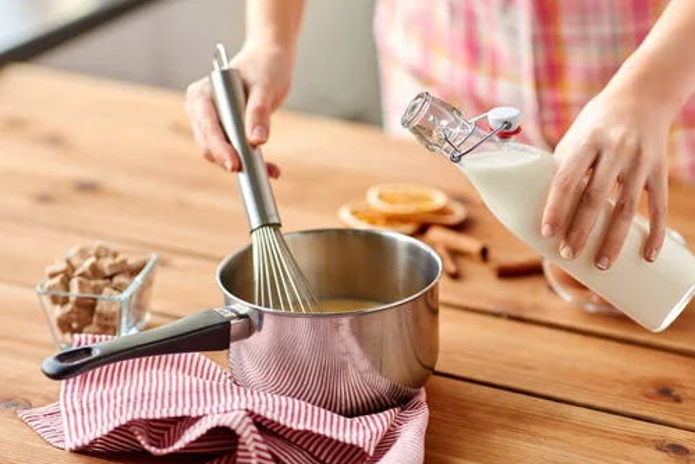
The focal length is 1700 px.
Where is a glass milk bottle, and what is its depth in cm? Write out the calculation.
Pixel: (527, 201)
Edges: (410, 103), (680, 310)
Span in pixels = √((680 − 410)² + (310 − 103)²) = 340 px
True span ≈ 24.6 cm
Depth = focal length × true span ÷ span in pixels = 1700 × 24.6 ÷ 340 = 123.0 cm
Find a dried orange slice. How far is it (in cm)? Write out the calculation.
Pixel: (373, 219)
Edges: (339, 211), (418, 229)
Span in pixels = √((418 − 339)² + (229 − 211)²) = 81 px
True span ≈ 7.3 cm
Depth = focal length × true span ÷ span in pixels = 1700 × 7.3 ÷ 81 = 153.2 cm
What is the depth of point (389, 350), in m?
1.18
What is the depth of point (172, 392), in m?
1.17
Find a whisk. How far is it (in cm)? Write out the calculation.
Pixel: (259, 204)
Edges: (217, 45), (290, 310)
Span in pixels = √((290 − 217)² + (310 − 45)²) = 275 px
True span ≈ 20.4 cm
Depth = focal length × true span ÷ span in pixels = 1700 × 20.4 ÷ 275 = 126.1 cm
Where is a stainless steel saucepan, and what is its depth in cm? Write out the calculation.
Pixel: (309, 340)
Edges: (42, 365), (438, 307)
Span in pixels = √((438 − 42)² + (365 − 307)²) = 400 px
True span ≈ 27.7 cm
Depth = focal length × true span ÷ span in pixels = 1700 × 27.7 ÷ 400 = 117.7 cm
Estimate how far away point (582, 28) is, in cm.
171.3
